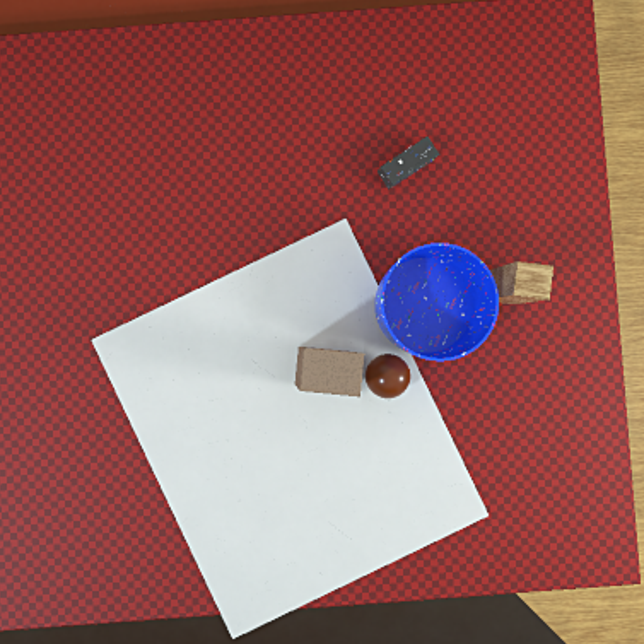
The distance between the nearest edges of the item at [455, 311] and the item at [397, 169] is 0.092 meters.
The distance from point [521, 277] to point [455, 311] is 0.123 meters.
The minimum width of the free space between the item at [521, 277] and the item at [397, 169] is 0.159 meters.
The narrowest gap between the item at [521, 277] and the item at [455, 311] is 0.007 meters.
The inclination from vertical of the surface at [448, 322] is 90 degrees.
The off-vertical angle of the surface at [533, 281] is 90 degrees.
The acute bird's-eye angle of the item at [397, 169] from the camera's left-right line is 33 degrees.
